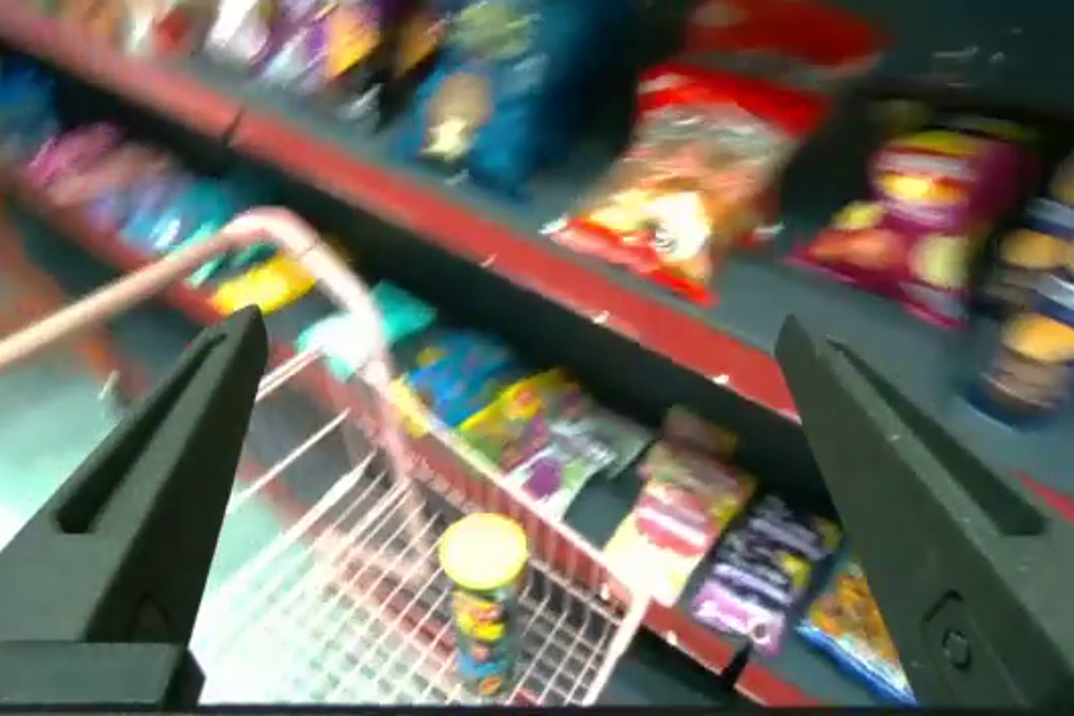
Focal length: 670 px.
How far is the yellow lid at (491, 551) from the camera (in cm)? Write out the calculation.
True size ≈ 7.4 cm
Edge pixels: (439, 551), (528, 551)
Size in pixels = 528 - 439 = 89 px
Depth = focal length · true size / size in pixels = 670 · 7.4 / 89 = 55.7 cm
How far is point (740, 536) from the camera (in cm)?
92.5
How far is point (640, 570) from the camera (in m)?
0.88
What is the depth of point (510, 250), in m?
0.71
